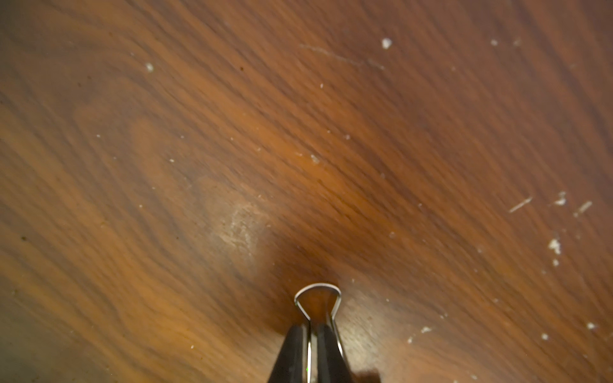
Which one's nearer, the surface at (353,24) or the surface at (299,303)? The surface at (353,24)
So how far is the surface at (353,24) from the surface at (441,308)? About 0.110 m
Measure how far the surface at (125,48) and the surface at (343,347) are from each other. About 0.137 m
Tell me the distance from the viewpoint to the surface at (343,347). About 0.098 m
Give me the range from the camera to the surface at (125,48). About 0.073 m
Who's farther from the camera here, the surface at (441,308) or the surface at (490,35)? The surface at (441,308)
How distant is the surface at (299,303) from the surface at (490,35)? About 0.116 m
